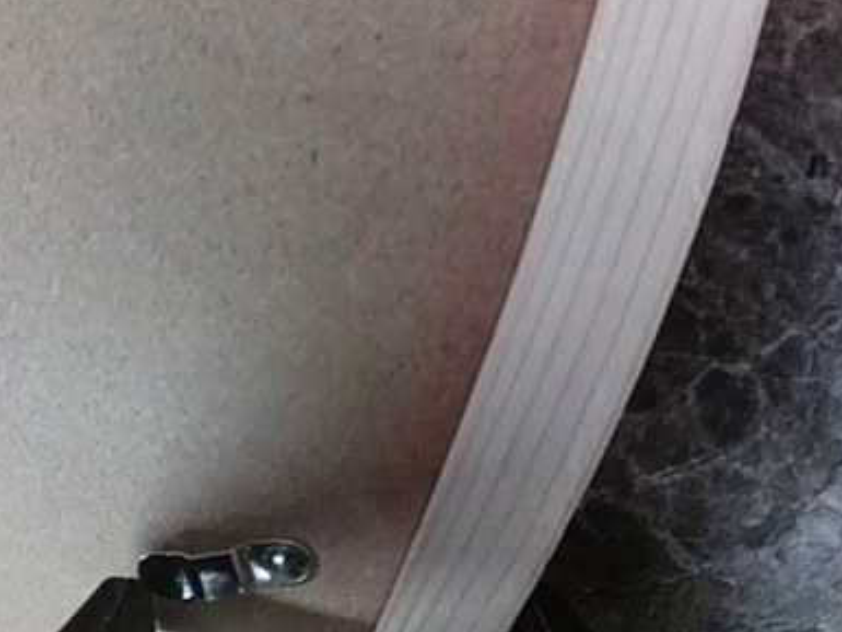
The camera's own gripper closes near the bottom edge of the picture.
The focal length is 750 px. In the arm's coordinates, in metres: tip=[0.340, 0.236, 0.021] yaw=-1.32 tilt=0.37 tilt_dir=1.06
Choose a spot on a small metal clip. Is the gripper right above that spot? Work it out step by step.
Small metal clip: at (246, 569)
Going straight down, the gripper lands at: (326, 607)
Gap right in the picture ~ -0.011 m
Gap up in the picture ~ 0.005 m
Picture right, in the arm's axes = (cos(yaw), sin(yaw)) = (cos(-1.32), sin(-1.32)) = (0.248, -0.969)
Picture up, in the arm's axes = (-sin(yaw), cos(yaw)) = (0.969, 0.248)
Move = gap right * picture right + gap up * picture up = -0.011 * (0.248, -0.969) + 0.005 * (0.969, 0.248) = (0.002, 0.012) m
New position = tip + move = (0.340, 0.236) + (0.002, 0.012) = (0.342, 0.248) m
Distance to move = sqrt(0.002**2 + 0.012**2) = 0.012 m
Lined up (within 0.02 m)? 0.012 < 0.02, so yes
